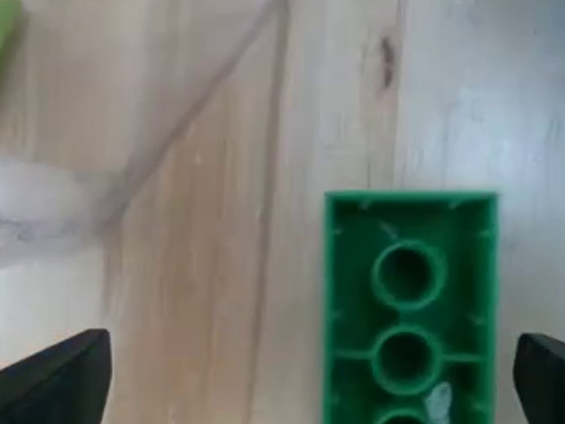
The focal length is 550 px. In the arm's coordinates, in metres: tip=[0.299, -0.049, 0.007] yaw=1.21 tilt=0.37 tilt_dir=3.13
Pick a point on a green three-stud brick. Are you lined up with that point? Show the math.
Green three-stud brick: at (410, 360)
Spot straight below the gripper: (321, 339)
Error right in the picture ≈ 0.019 m
Error up in the picture ≈ -0.001 m
Picture right, in the arm's axes = (cos(yaw), sin(yaw)) = (cos(1.21), sin(1.21)) = (0.353, 0.936)
Picture up, in the arm's axes = (-sin(yaw), cos(yaw)) = (-0.936, 0.353)
Move = error right × picture right + error up × picture up = 0.019 × (0.353, 0.936) + (-0.001) × (-0.936, 0.353) = (0.008, 0.017) m
Goal = tip + move = (0.299, -0.049) + (0.008, 0.017) = (0.307, -0.032) m
Length of the move = √(0.008² + 0.017²) = 0.019 m
Lined up (within 0.02 m)? 0.019 < 0.02, so yes
